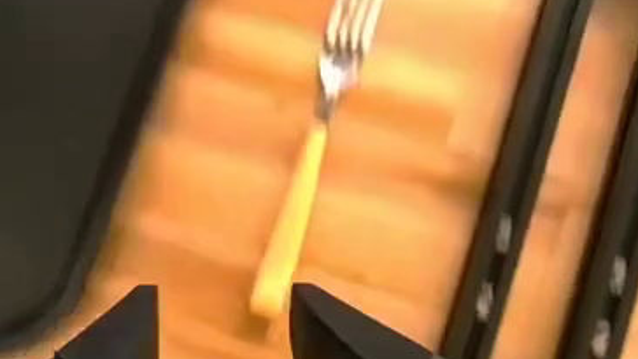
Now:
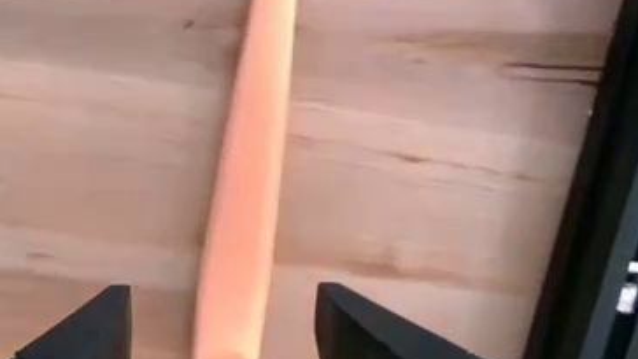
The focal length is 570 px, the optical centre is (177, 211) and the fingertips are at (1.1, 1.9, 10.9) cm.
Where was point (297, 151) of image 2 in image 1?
[321, 213]
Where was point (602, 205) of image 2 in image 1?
[472, 264]
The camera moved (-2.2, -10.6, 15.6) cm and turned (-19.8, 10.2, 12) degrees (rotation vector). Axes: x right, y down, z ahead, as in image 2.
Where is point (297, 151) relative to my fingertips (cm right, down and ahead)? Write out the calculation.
Match in image 1: (321, 213)
Lens distortion: small
Corrected for the turn = (321, 213) rotated by (19.8, -10.2, -12) degrees = (198, -9)
Disparity in y = -9 − 151 = -160 px
Pixels from centre = -9 − 211 = -220 px
Depth = (focal length × move down − pixels from centre × move ahead) ÷ disparity = (570 × (-10.6) − (-220) × 15.6) ÷ (-160) = (-6042 − (-3432)) ÷ (-160) = -2610 ÷ (-160) = 16.3 cm
Right of the camera = (x − centre x) × depth ÷ focal length = (297 − 177) × 16.3 ÷ 570 = 3.4 cm
Down from the camera = (y − centre y) × depth ÷ focal length = (151 − 211) × 16.3 ÷ 570 = -1.7 cm
From the fingertips = (right, down, depth) − fingertips = (3.4, -1.7, 16.3) − (1.1, 1.9, 10.9) = (2.3, -3.6, 5.4) cm
Would closing now pinch that exact spot? no
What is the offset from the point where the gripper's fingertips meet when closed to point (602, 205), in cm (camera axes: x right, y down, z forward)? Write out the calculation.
Match in image 1: (472, 264)
Lens distortion: small
Corrected for the turn = (472, 264) rotated by (19.8, -10.2, -12) degrees = (347, 17)
Disparity in x = 347 − 602 = -255 px
Pixels from centre = 347 − 177 = 170 px
Depth = (focal length × move right − pixels from centre × move ahead) ÷ disparity = (570 × (-2.2) − 170 × 15.6) ÷ (-255) = (-1254 − 2652) ÷ (-255) = -3906 ÷ (-255) = 15.3 cm
Right of the camera ≈ 11.6 cm
Down from the camera ≈ -0.2 cm
From the fingertips = (right, down, depth) − fingertips = (11.6, -0.2, 15.3) − (1.1, 1.9, 10.9) = (10.5, -2.1, 4.4) cm
Would closing now pinch that exact spot? no
